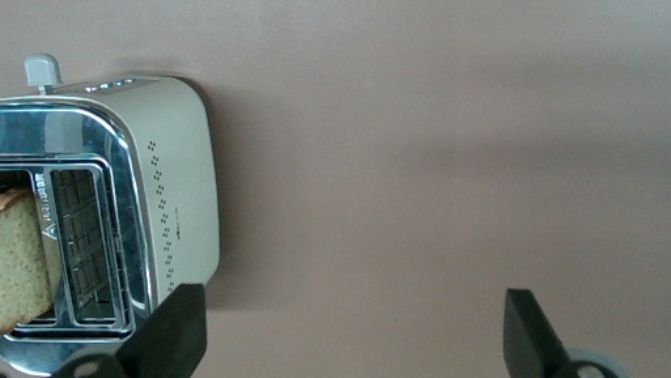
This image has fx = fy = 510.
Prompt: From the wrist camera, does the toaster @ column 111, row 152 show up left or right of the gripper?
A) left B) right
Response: A

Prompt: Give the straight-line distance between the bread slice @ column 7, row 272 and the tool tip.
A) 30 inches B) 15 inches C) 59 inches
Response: B

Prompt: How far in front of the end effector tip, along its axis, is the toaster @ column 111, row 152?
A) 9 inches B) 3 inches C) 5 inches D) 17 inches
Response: A

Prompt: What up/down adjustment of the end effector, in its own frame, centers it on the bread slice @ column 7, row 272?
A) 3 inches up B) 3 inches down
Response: B

